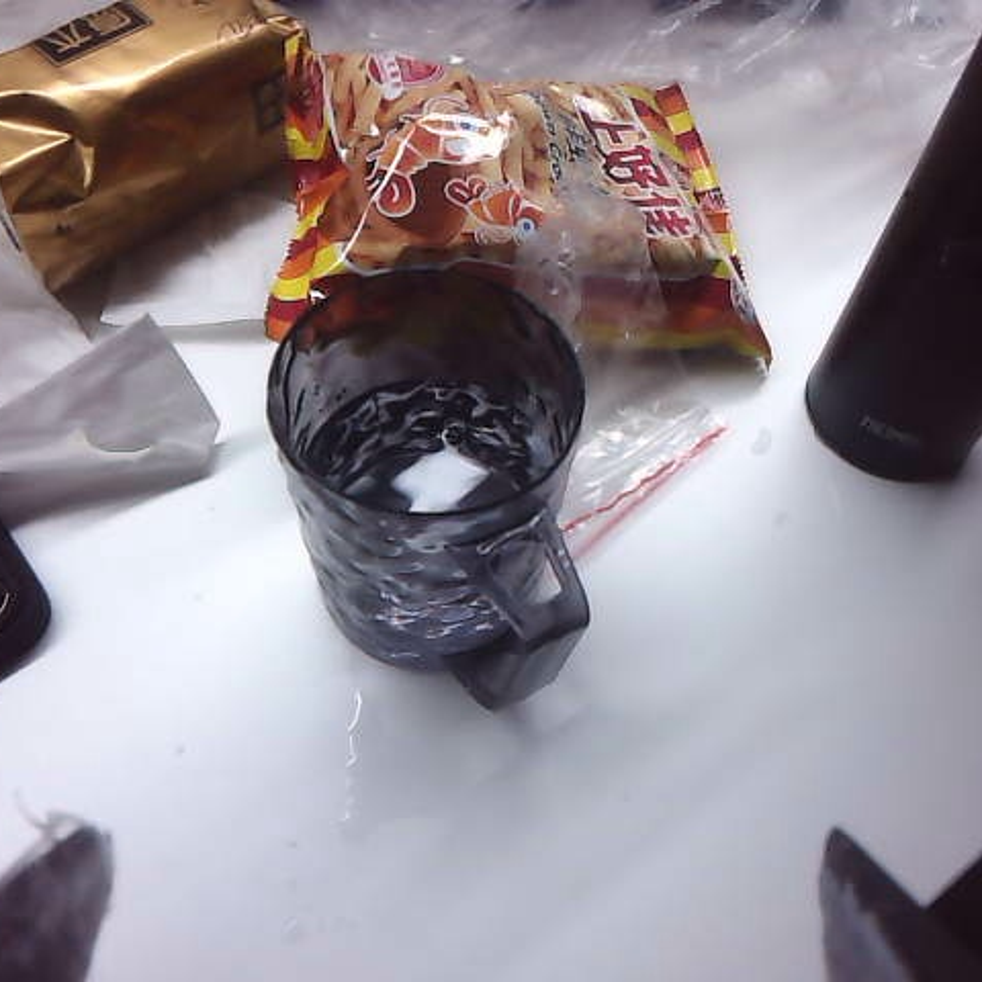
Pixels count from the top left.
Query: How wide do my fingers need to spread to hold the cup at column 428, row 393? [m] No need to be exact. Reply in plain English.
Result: Around 0.06 m across.
